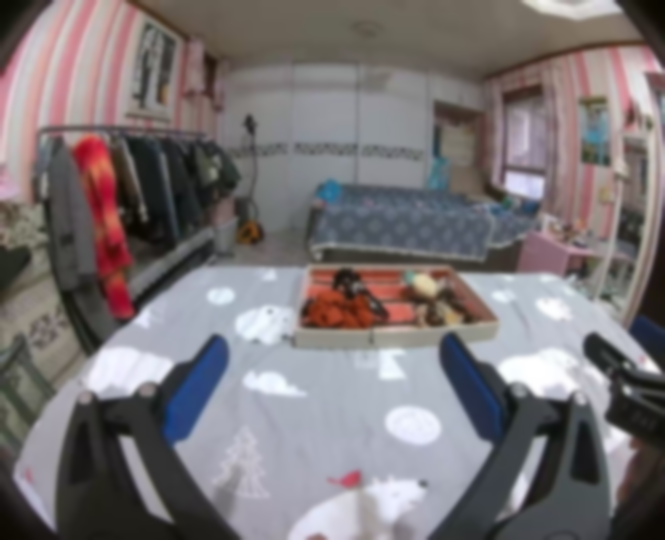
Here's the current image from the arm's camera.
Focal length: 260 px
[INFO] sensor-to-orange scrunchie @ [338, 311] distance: 37 cm
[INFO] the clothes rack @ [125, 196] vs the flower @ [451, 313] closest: the flower
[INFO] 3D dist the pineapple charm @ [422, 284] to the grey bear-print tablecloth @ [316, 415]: 31 cm
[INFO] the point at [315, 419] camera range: 24 cm
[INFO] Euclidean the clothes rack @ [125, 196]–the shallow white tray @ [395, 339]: 144 cm
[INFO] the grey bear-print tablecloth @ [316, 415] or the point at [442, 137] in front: the grey bear-print tablecloth @ [316, 415]
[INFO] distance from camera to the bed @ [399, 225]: 165 cm
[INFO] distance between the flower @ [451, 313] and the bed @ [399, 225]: 133 cm
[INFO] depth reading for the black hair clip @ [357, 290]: 45 cm
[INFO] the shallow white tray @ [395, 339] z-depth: 35 cm
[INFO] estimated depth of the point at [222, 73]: 256 cm
